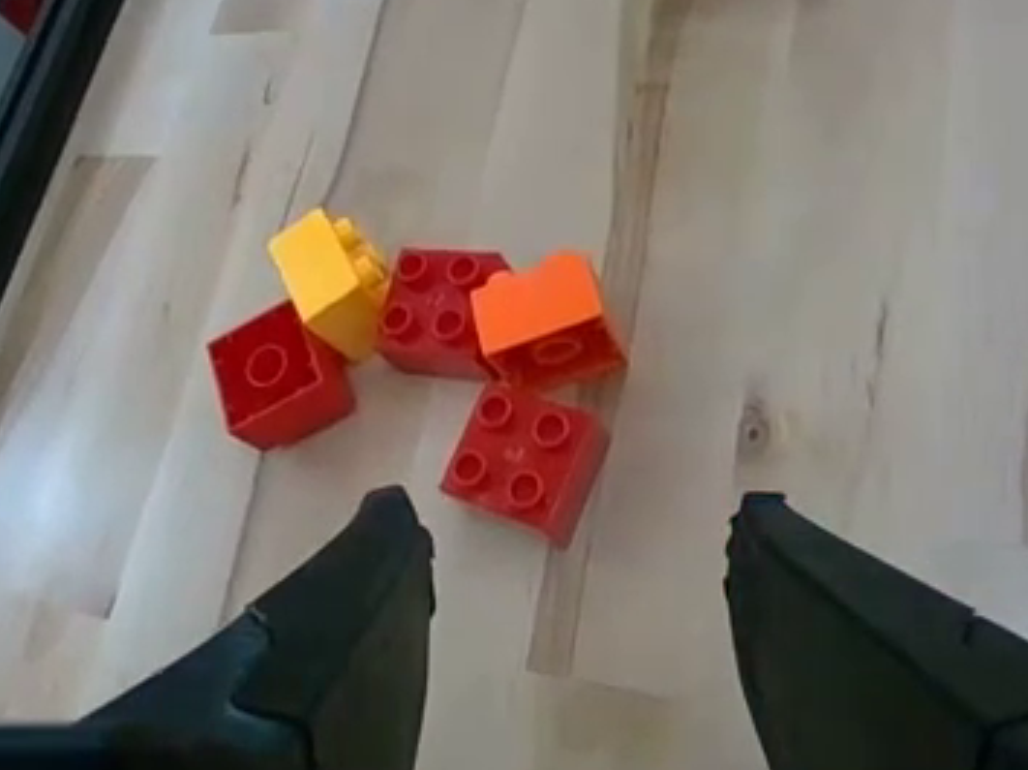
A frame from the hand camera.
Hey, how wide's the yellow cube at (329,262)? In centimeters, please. roughly 2.7 cm
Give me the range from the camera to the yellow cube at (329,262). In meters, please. 0.263 m from the camera.
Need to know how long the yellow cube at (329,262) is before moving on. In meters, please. It's 0.043 m long.
